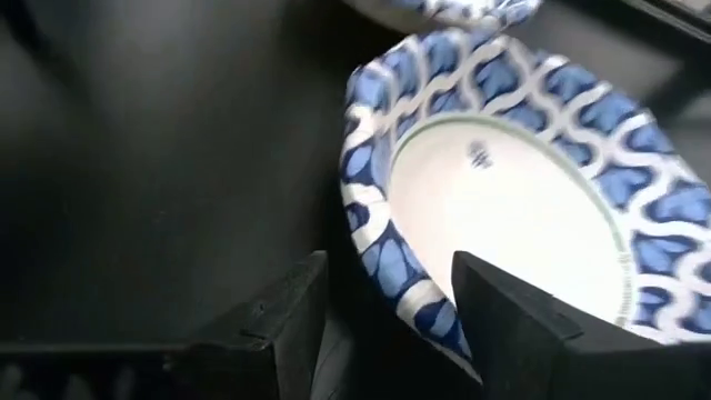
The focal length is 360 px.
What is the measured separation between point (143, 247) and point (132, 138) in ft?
0.165

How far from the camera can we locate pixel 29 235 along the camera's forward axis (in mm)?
123

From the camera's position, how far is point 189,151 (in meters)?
0.155

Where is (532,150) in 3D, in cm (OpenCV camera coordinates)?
(10.3, -3.2, 21.3)

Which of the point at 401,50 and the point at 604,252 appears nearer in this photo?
the point at 401,50

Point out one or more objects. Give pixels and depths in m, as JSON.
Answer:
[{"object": "patterned bowl", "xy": [511, 211], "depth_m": 0.189}]

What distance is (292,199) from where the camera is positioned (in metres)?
0.159

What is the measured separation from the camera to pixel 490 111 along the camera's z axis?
20.7 cm

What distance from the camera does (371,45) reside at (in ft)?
0.745

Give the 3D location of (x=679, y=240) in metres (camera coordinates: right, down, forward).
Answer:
(0.154, 0.017, 0.171)

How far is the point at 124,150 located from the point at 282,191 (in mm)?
66

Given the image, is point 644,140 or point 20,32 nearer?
point 20,32

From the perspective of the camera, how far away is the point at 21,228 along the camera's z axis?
0.123 meters

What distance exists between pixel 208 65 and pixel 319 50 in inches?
2.51

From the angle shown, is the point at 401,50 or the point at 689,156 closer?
the point at 401,50

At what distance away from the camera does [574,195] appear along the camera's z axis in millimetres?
203

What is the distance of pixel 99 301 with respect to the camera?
4.70 inches

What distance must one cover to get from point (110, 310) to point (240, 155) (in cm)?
7.8
